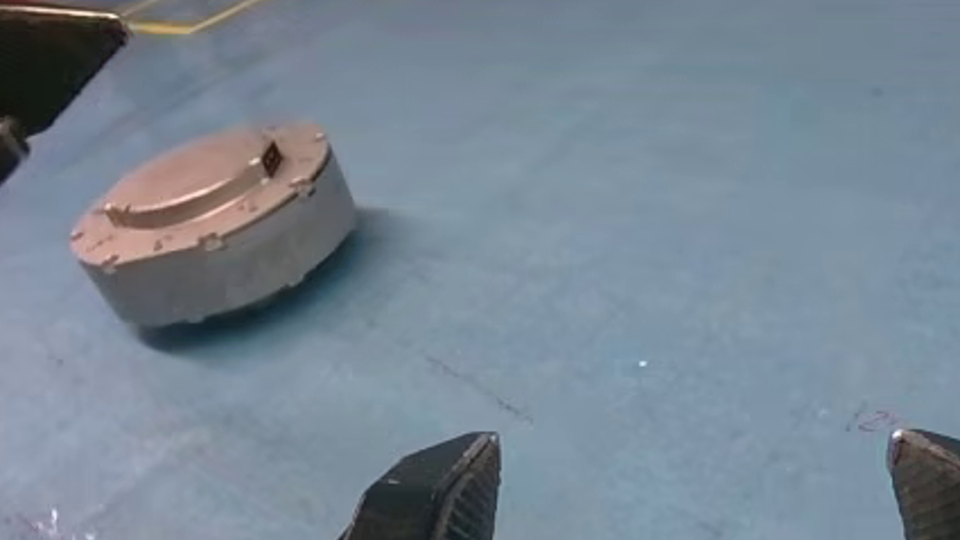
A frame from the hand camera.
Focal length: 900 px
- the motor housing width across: 92 mm.
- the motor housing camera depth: 297 mm.
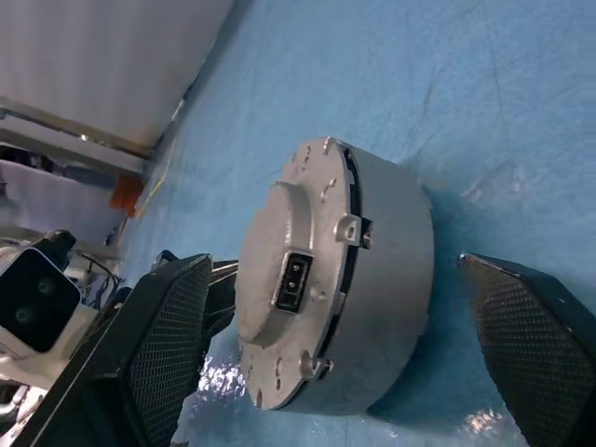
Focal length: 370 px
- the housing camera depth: 99 mm.
